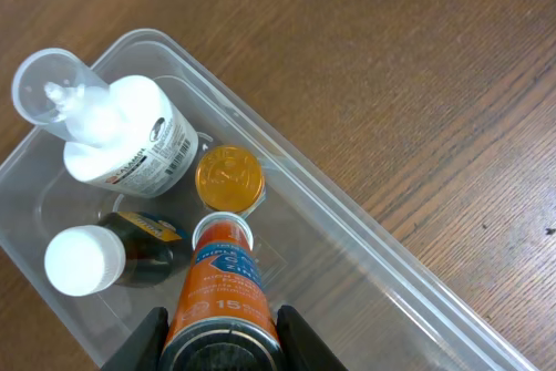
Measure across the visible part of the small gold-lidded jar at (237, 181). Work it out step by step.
Real size ≈ 4.0 cm
Edge pixels: (196, 181), (264, 181)
Size in the image = 264 - 196 = 68 px
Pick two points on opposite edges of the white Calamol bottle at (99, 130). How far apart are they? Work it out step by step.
Real size ≈ 5.2 cm
Edge pixels: (83, 180), (116, 81)
Size in the image = sqrt((116 - 83)^2 + (180 - 81)^2) = 104 px
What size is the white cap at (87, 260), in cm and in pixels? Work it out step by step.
Real size ≈ 3.4 cm
Edge pixels: (44, 260), (124, 260)
Size in the image = 124 - 44 = 80 px
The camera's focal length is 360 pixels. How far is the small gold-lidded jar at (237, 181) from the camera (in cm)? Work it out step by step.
Distance from the camera = focal length * real size / size in the image = 360 * 4.0 / 68 = 21.2 cm
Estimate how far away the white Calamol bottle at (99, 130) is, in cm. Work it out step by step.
Distance from the camera = focal length * real size / size in the image = 360 * 5.2 / 104 = 18.0 cm
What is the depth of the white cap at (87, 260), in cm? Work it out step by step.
Distance from the camera = focal length * real size / size in the image = 360 * 3.4 / 80 = 15.3 cm
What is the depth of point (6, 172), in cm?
18.3
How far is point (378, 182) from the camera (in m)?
0.248
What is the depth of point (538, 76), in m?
0.238
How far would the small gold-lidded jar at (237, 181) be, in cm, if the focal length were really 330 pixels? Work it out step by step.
Distance from the camera = focal length * real size / size in the image = 330 * 4.0 / 68 = 19.4 cm
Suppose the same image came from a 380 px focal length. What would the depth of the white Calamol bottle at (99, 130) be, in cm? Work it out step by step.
Distance from the camera = focal length * real size / size in the image = 380 * 5.2 / 104 = 19.0 cm
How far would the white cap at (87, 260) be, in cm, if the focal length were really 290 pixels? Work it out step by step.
Distance from the camera = focal length * real size / size in the image = 290 * 3.4 / 80 = 12.3 cm
